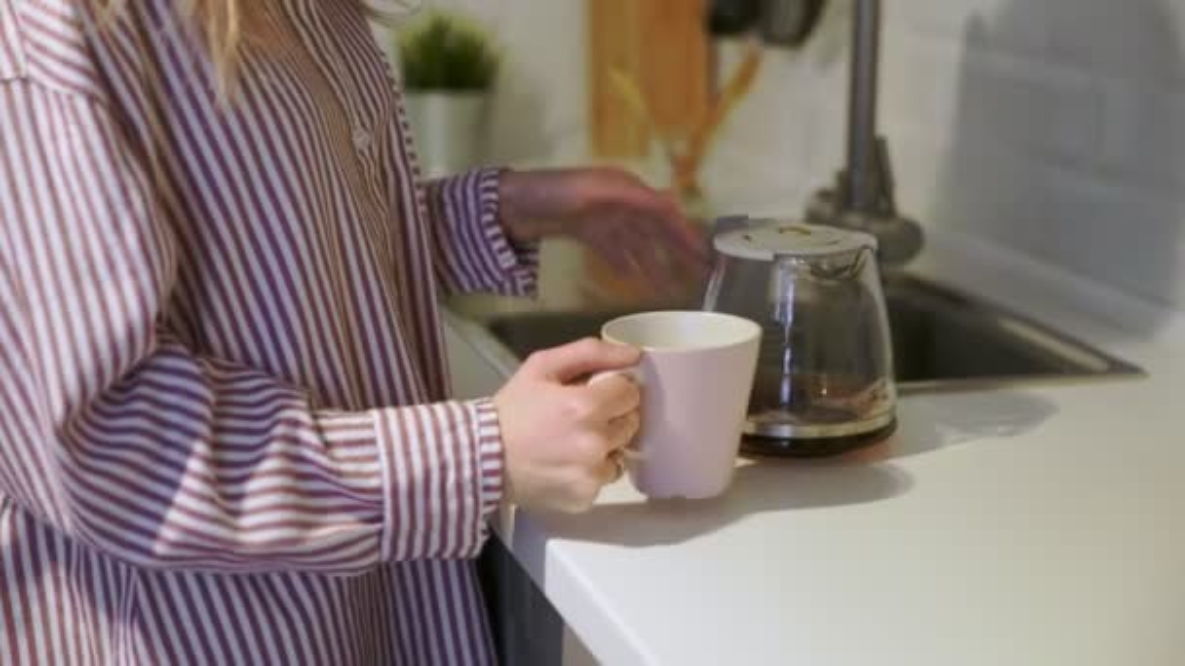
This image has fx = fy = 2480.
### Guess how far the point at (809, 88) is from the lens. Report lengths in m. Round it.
Close to 2.25 metres.

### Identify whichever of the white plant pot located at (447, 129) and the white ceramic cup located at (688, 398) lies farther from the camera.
The white plant pot, by depth.

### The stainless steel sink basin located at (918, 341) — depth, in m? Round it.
Its depth is about 1.85 metres.

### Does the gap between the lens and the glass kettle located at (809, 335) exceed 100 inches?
No.

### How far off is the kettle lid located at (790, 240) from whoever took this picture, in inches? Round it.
About 58 inches.

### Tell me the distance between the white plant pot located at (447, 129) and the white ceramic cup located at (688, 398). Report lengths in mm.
1016 millimetres or so.

